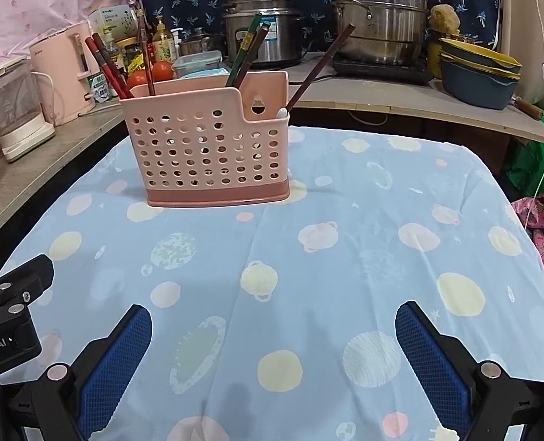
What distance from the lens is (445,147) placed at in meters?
0.472

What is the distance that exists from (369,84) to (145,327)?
30.01 inches

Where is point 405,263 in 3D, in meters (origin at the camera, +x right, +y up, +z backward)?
(0.131, -0.042, -0.274)

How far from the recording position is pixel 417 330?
0.091 meters

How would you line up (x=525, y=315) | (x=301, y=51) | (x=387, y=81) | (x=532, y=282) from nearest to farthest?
(x=525, y=315), (x=532, y=282), (x=387, y=81), (x=301, y=51)

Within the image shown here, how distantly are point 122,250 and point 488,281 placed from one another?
15.48 inches

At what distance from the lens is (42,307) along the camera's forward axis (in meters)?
0.250

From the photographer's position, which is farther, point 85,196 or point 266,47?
point 266,47

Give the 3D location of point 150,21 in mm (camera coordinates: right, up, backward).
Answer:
(-538, 881, -1047)

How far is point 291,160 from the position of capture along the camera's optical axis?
17.35 inches

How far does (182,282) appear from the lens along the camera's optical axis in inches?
10.88

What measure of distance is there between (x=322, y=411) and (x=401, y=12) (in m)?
0.828

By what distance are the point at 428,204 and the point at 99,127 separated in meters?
0.601

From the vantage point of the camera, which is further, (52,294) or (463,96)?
(463,96)

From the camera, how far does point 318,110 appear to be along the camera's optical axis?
612 mm

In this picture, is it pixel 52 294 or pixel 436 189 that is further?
pixel 436 189

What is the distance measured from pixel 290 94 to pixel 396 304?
0.530 meters

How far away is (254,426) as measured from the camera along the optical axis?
17.4 cm

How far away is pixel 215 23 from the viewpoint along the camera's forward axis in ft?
3.452

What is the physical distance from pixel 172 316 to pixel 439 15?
989 mm

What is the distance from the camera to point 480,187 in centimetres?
37.2

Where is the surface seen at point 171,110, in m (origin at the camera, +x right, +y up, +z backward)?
(-0.104, 0.114, -0.288)

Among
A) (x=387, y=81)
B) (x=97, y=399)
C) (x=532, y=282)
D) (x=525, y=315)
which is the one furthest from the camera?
(x=387, y=81)
